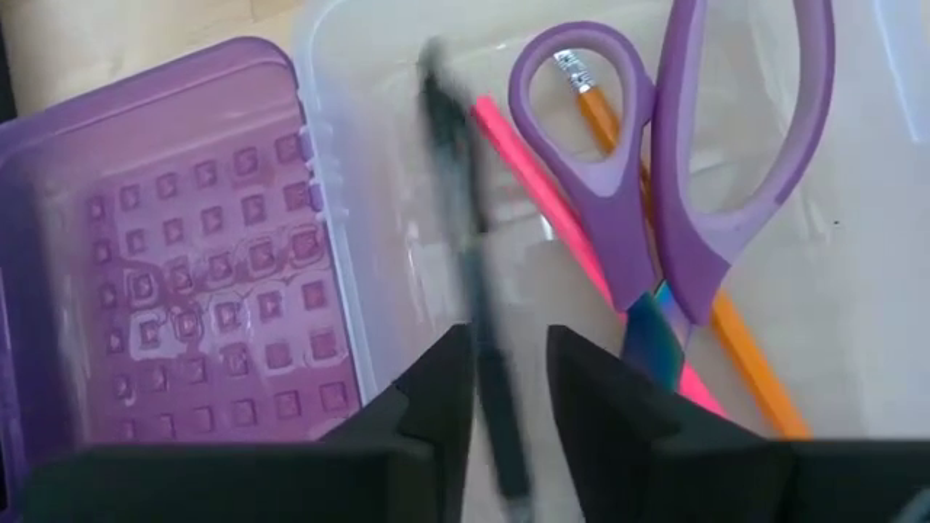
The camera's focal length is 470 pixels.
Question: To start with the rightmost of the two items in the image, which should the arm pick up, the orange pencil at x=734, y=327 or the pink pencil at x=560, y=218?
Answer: the orange pencil

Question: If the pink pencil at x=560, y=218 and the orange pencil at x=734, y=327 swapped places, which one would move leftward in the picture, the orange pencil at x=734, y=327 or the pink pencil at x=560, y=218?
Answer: the orange pencil

